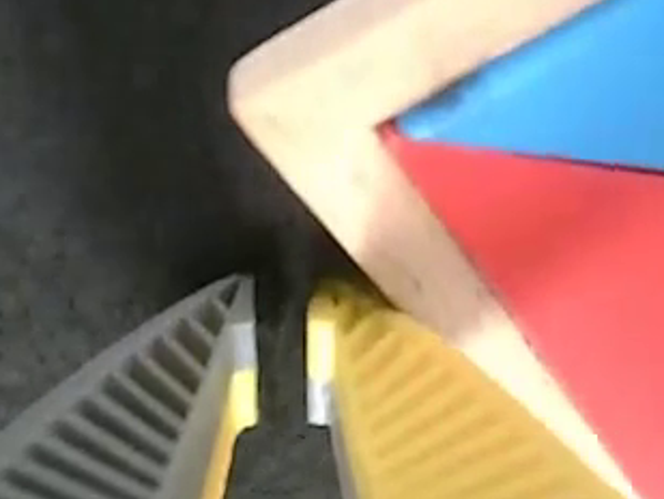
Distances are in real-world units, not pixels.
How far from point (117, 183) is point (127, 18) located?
0.91 inches

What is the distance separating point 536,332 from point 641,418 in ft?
0.073

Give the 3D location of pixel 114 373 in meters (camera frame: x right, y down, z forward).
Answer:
(-0.023, 0.013, 0.105)

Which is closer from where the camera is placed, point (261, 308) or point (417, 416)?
point (417, 416)

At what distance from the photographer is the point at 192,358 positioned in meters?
0.113

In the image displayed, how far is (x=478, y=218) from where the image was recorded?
0.115m

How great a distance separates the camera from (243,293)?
12.4cm

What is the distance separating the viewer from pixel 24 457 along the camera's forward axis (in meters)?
0.094

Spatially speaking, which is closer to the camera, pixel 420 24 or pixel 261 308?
pixel 420 24

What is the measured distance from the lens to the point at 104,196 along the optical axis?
0.121 metres

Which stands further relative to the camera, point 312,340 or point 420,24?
point 312,340

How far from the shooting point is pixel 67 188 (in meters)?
0.120

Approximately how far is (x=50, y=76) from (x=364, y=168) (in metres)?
0.037

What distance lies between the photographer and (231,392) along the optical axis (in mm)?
115

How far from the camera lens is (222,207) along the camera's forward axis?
4.91 inches

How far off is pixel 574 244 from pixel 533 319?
13 millimetres

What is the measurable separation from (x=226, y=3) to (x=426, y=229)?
0.036 meters

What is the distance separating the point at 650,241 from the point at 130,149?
6.3 centimetres

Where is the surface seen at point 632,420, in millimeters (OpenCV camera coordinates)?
(41, 23, 137)

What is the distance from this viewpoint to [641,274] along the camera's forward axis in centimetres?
12.1

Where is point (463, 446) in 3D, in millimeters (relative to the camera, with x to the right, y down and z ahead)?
(13, 19, 100)
